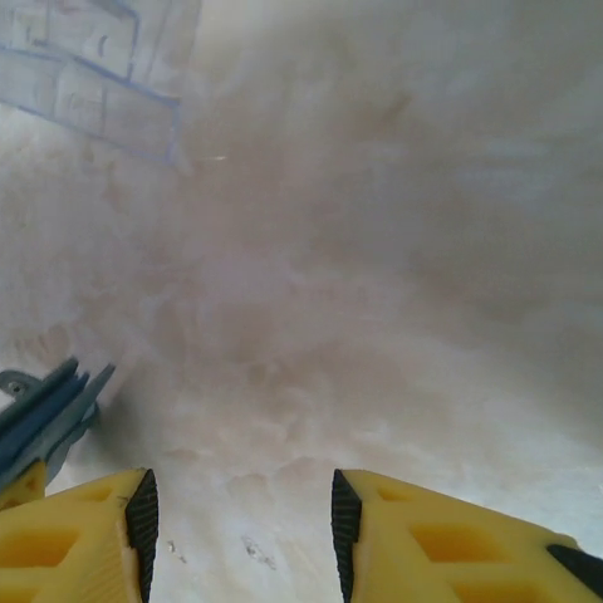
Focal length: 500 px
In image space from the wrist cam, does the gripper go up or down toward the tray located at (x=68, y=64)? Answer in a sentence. Going by the hand-eye camera, the hand must shift toward the tray located at (x=68, y=64) up.
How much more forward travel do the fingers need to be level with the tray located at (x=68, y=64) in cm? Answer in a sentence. Along where the gripper points, the separation between its tips and the tray located at (x=68, y=64) is 19.7 cm.
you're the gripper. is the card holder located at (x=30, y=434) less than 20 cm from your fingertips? Yes
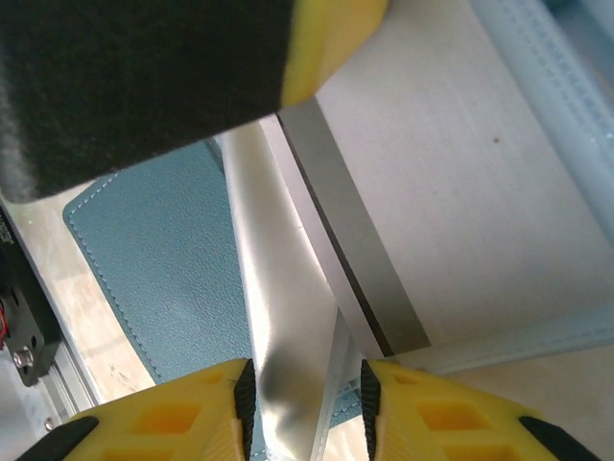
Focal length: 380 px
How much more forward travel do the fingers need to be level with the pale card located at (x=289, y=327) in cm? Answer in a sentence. Along where the gripper points, the separation between its tips and the pale card located at (x=289, y=327) is 0.7 cm.
